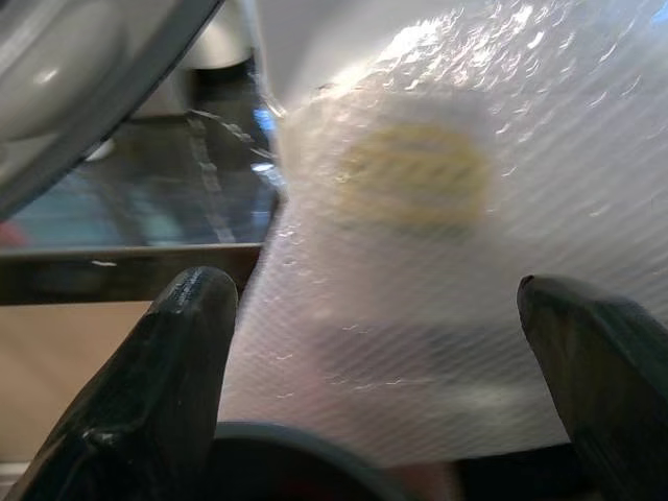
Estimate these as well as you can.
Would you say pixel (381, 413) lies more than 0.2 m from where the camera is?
Yes
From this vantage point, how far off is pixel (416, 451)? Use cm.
About 27.4 cm from the camera.
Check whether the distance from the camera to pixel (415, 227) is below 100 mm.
No
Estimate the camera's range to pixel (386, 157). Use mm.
176 mm.
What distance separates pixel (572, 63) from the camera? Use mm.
Estimated at 152 mm.
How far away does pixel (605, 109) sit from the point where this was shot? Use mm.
Maybe 159 mm.
